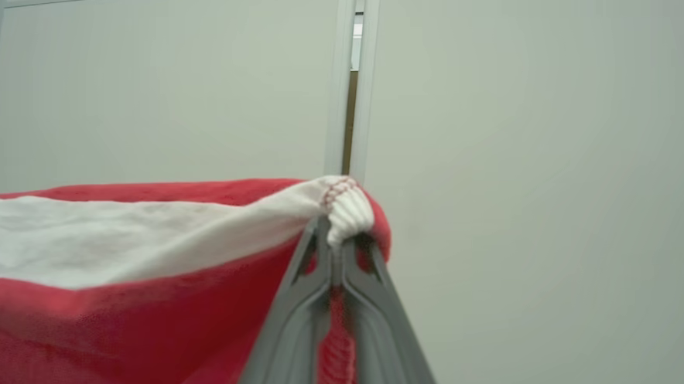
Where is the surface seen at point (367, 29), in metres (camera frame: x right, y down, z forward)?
(0.048, -0.317, 0.746)

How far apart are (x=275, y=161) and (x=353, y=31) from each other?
299mm

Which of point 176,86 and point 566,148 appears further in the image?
point 176,86

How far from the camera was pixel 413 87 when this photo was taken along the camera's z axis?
73.1 cm

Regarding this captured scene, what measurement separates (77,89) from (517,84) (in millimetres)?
933

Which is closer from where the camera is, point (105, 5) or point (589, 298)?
point (589, 298)

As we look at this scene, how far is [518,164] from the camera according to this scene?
69.5 cm

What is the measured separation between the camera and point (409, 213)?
73.0 cm

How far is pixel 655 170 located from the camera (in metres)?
0.652

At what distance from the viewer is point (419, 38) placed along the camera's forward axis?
2.396ft

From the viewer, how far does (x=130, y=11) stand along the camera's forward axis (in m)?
0.817

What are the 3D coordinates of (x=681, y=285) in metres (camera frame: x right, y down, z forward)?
(0.573, 0.158, 0.652)

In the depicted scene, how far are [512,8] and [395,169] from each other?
1.174 feet

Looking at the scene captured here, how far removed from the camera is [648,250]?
65.8 centimetres

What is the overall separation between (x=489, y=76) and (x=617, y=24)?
22.4 centimetres

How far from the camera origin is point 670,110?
646 millimetres
